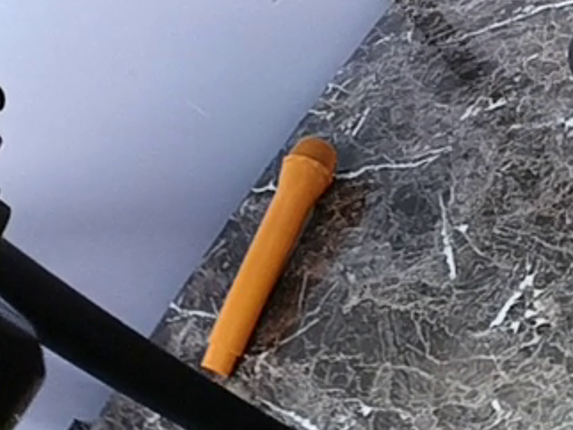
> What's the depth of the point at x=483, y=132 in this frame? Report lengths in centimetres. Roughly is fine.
Approx. 45 centimetres
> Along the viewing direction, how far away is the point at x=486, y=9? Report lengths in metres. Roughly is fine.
Approx. 0.57 metres
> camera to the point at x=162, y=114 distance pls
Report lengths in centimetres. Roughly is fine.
Approx. 70 centimetres
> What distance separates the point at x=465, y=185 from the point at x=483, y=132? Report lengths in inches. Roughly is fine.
Approx. 2 inches
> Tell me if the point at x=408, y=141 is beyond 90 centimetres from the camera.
No
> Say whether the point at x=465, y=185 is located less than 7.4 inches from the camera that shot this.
No
